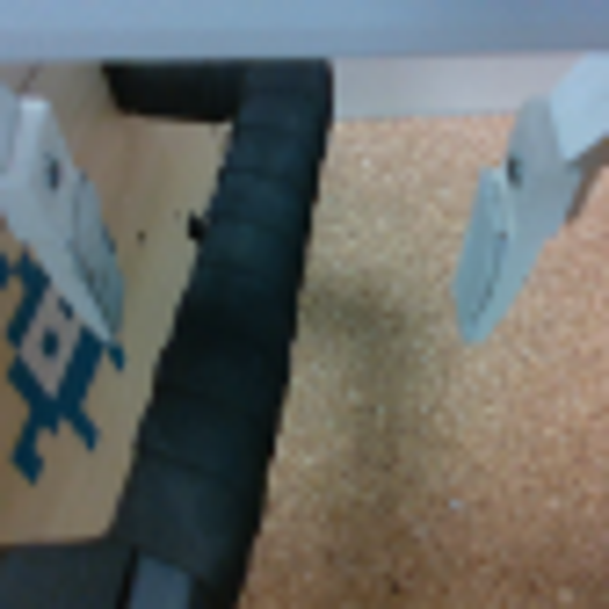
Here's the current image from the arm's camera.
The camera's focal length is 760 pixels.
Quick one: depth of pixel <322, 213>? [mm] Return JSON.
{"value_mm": 420}
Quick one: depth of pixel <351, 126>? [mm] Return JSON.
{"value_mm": 466}
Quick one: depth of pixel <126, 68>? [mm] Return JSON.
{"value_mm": 253}
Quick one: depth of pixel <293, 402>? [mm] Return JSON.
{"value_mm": 343}
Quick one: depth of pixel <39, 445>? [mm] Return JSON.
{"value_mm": 221}
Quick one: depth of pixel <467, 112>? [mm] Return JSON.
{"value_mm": 457}
